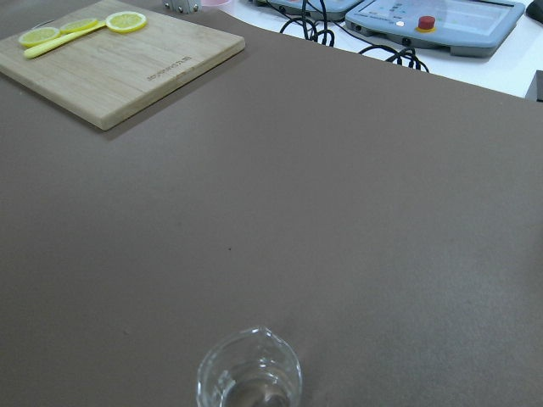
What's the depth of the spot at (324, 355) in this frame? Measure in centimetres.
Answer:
24.9 cm
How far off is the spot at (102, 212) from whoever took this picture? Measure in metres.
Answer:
0.351 m
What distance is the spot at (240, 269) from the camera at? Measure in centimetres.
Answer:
29.9 cm
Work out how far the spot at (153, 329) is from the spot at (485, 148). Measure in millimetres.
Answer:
337 mm
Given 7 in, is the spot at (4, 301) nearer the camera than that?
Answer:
nope
